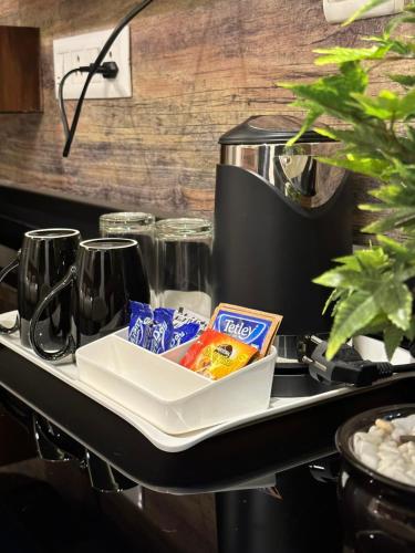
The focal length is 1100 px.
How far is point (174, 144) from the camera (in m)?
1.536
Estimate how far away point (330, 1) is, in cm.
119.8
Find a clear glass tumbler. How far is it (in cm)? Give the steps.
Location: (184, 263)
Opposite edges: (182, 218), (186, 308)
Span in the image = √((186 − 182)² + (308 − 218)²) = 90 px
Physical span ≈ 9.9 cm
Distance = focal length × physical span / span in the image = 1100 × 9.9 / 90 = 121.0 cm
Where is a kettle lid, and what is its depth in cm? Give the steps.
Location: (270, 131)
Opposite edges: (219, 138), (329, 138)
Span in the image = 329 − 219 = 110 px
Physical span ≈ 10.8 cm
Distance = focal length × physical span / span in the image = 1100 × 10.8 / 110 = 108.0 cm
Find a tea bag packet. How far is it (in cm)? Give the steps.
Location: (217, 355)
Opposite edges: (183, 357), (257, 352)
Span in the image = √((257 − 183)² + (357 − 352)²) = 74 px
Physical span ≈ 6.8 cm
Distance = focal length × physical span / span in the image = 1100 × 6.8 / 74 = 101.1 cm
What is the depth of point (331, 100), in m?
0.737
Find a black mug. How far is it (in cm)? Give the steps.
Location: (96, 293)
Opposite edges: (43, 357), (137, 243)
Span in the image = √((137 − 43)² + (357 − 243)²) = 148 px
Physical span ≈ 15.1 cm
Distance = focal length × physical span / span in the image = 1100 × 15.1 / 148 = 112.2 cm
